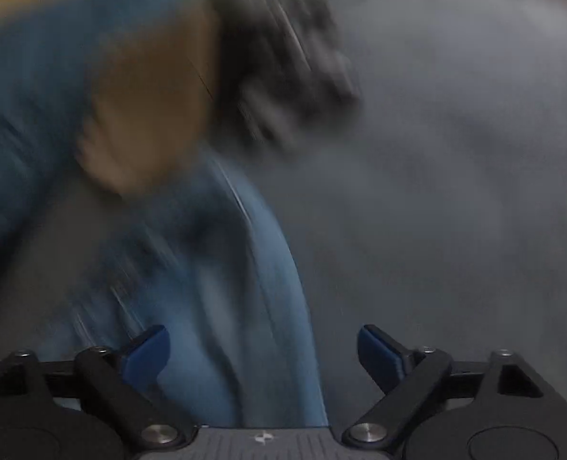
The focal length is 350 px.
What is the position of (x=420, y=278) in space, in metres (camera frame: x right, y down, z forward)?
(0.114, 0.040, 0.279)

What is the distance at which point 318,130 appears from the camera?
0.41 metres

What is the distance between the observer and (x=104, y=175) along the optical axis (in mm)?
496

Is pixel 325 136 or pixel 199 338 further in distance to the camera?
pixel 325 136

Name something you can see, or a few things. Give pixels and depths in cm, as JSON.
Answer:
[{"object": "jeans", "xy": [220, 324], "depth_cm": 30.1}]

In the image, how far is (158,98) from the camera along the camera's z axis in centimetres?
49.3

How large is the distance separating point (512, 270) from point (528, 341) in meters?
0.06

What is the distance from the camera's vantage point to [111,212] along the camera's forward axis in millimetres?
470

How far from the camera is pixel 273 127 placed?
42.0 centimetres

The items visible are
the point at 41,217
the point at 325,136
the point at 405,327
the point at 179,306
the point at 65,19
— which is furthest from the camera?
the point at 65,19

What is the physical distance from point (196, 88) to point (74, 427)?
456mm

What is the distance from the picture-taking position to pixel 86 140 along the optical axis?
0.53 metres

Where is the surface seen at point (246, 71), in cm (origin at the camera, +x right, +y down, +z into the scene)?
(-4.6, -20.6, 43.0)

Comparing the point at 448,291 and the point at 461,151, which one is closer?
the point at 448,291

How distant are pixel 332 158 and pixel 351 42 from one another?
0.24 metres

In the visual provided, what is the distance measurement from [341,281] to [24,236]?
1.728 ft

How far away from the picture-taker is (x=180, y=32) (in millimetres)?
457

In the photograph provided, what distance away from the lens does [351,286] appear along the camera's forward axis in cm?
29.8
